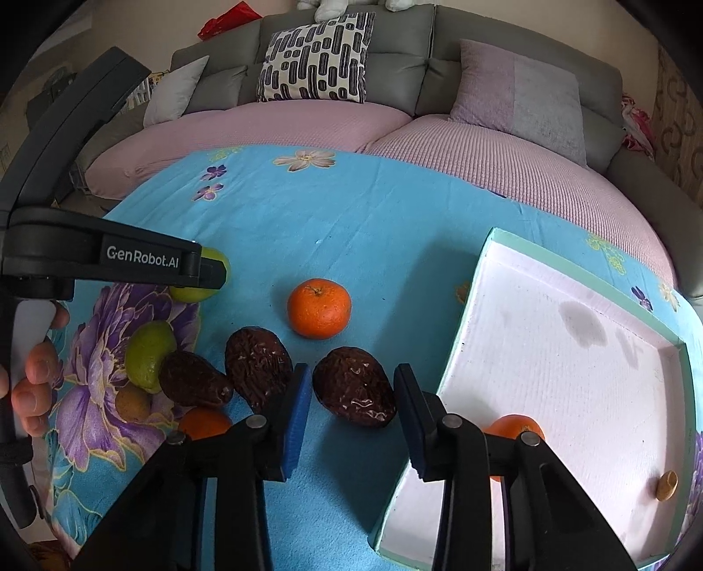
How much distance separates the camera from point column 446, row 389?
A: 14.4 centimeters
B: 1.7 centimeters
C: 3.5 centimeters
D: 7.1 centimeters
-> A
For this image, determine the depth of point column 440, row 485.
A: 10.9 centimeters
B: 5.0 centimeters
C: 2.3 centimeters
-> A
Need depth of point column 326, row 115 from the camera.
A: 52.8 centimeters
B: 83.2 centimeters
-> A
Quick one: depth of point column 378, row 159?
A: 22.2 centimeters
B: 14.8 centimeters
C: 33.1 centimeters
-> C
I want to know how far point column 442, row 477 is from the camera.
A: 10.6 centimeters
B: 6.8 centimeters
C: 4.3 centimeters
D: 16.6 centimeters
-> B
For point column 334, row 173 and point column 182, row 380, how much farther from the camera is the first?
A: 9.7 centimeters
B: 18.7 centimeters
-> B
